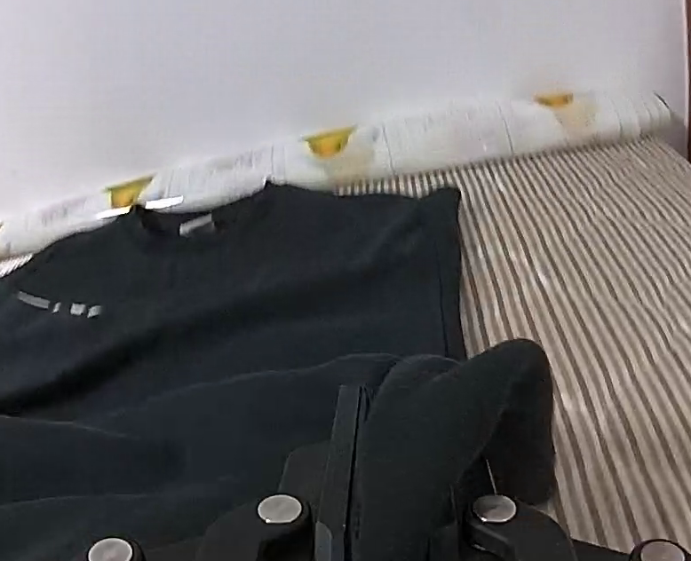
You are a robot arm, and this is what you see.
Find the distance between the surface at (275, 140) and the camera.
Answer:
Approximately 23.9in.
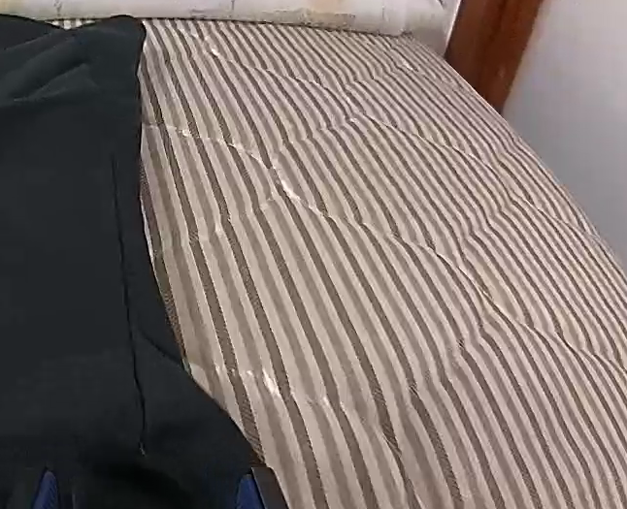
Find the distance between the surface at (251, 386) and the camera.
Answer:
Approximately 7.5in.
